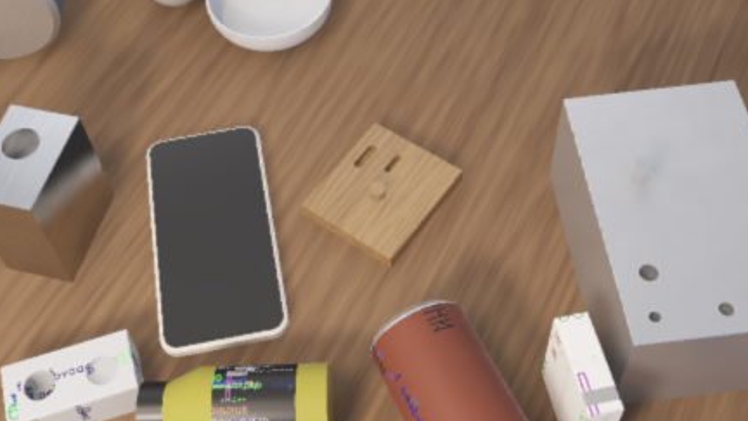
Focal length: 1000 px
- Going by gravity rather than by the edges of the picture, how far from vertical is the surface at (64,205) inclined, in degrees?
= 0
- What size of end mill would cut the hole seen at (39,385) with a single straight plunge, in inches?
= 0.7
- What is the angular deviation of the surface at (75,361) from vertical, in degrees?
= 90
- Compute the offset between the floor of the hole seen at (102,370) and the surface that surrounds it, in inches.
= 0.2
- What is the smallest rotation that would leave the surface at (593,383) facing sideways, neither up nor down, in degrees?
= 90
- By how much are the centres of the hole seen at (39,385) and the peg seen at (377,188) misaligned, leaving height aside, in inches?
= 8.4
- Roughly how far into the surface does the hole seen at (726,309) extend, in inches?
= 0.3
